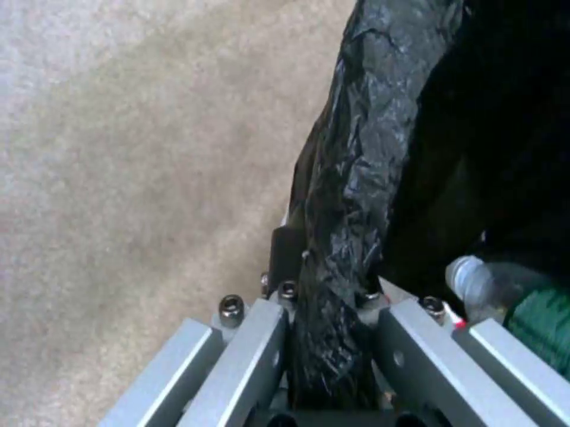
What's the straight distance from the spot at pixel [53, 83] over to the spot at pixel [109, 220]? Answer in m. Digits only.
0.13

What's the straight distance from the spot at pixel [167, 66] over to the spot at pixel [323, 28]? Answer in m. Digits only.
0.22

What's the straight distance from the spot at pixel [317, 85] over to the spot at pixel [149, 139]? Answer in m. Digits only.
0.22

